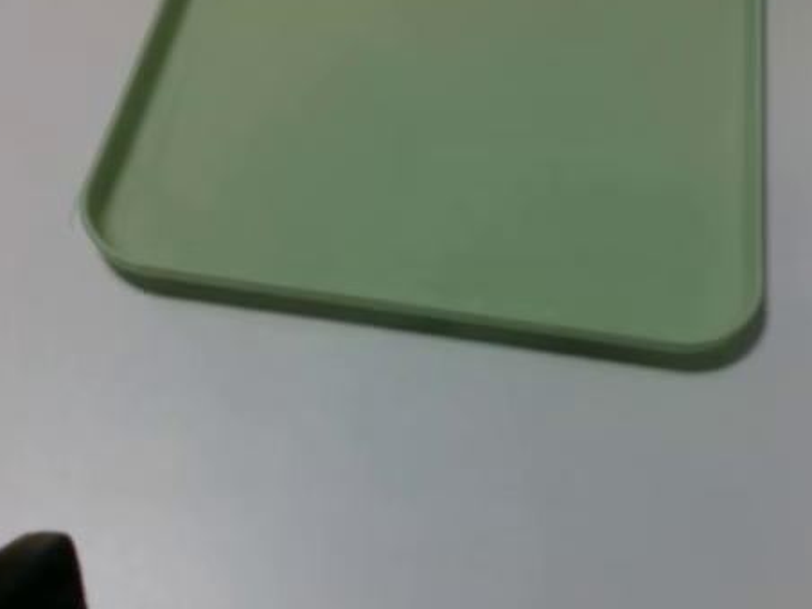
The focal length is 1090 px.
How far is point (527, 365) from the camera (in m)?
0.40
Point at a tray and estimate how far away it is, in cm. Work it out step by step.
Position in the image: (453, 112)
Opposite edges: (110, 129), (764, 132)
Span in the image = √((764 − 110)² + (132 − 129)²) = 654 px
Real span ≈ 26.9 cm
Distance from the camera = focal length × real span / span in the image = 1090 × 26.9 / 654 = 44.8 cm
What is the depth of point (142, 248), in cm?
42.0
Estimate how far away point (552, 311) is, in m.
0.41
